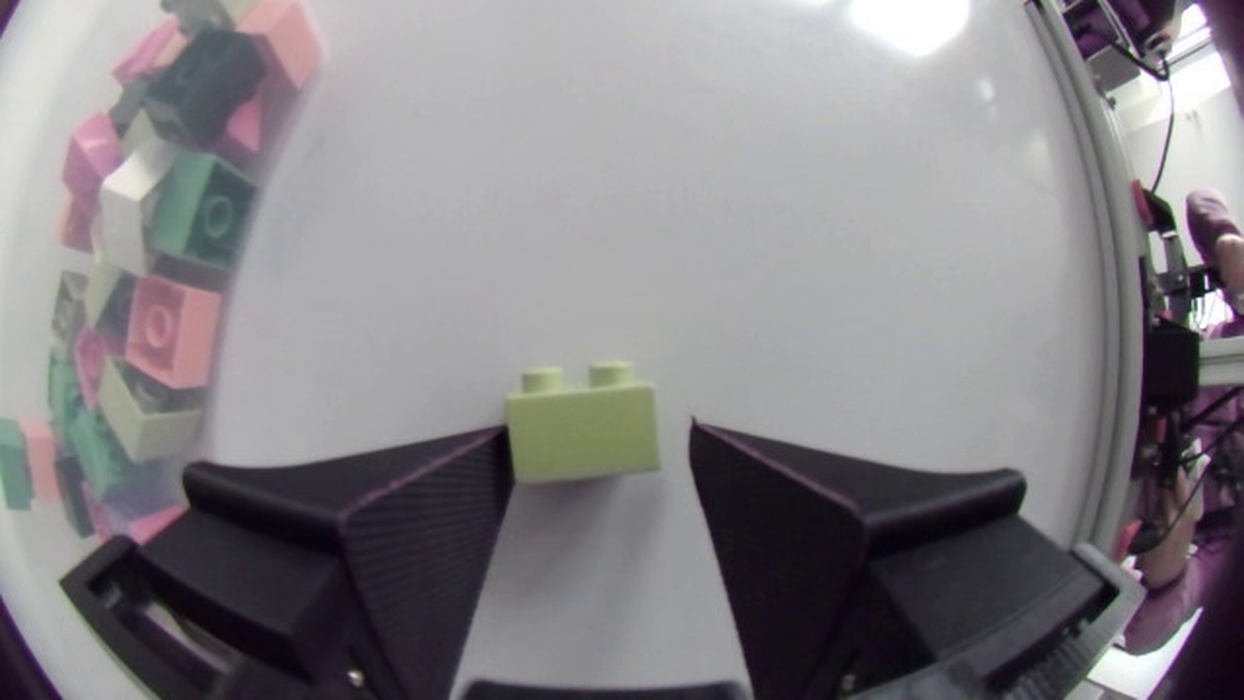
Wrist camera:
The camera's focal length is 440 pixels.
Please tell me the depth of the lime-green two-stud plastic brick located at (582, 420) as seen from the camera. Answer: 8.9 centimetres
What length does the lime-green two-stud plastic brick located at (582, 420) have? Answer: 3.1 centimetres
